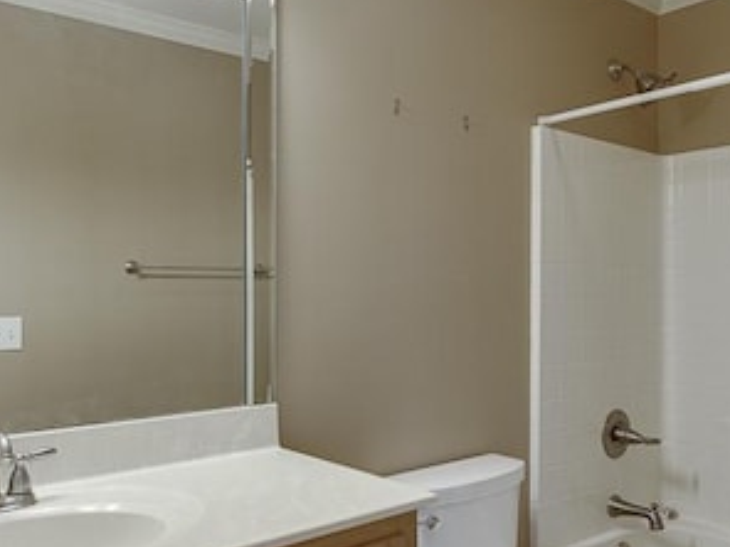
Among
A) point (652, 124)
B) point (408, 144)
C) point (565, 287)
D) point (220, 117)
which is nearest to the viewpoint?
point (220, 117)

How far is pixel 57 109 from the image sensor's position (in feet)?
4.90

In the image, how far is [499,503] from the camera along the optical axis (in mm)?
1937

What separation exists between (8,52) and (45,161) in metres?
0.21

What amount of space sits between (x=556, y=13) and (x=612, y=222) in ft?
2.45

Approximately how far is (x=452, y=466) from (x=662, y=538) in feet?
3.37

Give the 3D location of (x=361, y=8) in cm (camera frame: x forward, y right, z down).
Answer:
(194, -1, -69)

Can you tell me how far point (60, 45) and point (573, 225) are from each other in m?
1.66

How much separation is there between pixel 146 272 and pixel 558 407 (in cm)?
142

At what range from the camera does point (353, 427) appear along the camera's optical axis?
1883 mm

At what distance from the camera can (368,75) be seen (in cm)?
195

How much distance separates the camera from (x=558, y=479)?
2.35 m

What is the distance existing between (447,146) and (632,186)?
956 millimetres

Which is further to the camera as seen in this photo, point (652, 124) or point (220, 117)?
point (652, 124)

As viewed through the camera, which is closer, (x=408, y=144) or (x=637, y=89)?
(x=408, y=144)

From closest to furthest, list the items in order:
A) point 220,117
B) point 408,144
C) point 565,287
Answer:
point 220,117 < point 408,144 < point 565,287

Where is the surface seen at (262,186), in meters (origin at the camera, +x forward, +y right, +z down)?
(1.73, -0.24, -0.20)

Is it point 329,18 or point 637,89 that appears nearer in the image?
point 329,18

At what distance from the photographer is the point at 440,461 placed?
206cm

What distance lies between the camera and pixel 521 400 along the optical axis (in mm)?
2307

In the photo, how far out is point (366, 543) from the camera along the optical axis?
1208 mm

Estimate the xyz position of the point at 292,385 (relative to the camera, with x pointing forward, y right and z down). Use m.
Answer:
(1.77, -0.18, 0.27)

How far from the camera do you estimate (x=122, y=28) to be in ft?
5.17
